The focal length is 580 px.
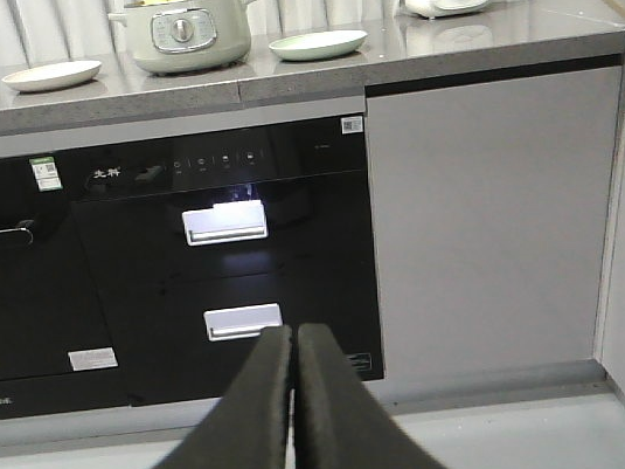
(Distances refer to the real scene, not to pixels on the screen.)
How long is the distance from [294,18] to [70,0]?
60.5 centimetres

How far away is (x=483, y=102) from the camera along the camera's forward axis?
107.0 cm

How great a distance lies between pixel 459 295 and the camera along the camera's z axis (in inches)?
49.53

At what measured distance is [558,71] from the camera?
1050 millimetres

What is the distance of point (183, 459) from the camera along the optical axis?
72 mm

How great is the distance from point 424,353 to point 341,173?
0.48m

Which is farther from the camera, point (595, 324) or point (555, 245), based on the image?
point (595, 324)

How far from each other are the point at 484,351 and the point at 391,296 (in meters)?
0.26

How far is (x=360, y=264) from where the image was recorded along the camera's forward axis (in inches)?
47.94

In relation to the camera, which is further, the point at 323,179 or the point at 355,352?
the point at 355,352

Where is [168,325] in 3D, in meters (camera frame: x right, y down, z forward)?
(-0.314, 0.200, 1.267)

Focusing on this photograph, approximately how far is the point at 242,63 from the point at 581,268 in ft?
2.69

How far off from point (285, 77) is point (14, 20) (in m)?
1.01

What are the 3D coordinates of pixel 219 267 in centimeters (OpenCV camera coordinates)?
(-19.5, 6.9, 120.8)

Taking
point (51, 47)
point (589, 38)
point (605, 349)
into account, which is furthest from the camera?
point (51, 47)

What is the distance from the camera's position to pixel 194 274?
1213 mm

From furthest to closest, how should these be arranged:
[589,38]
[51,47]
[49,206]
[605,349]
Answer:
[51,47], [605,349], [49,206], [589,38]

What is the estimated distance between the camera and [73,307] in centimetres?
123.2

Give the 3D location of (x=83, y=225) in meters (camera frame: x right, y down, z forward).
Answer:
(-0.457, -0.018, 1.152)

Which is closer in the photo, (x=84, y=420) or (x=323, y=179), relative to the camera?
(x=323, y=179)

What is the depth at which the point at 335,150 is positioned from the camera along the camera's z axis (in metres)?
1.11

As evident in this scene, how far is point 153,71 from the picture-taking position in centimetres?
114.3

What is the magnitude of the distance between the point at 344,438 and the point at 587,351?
141.9cm
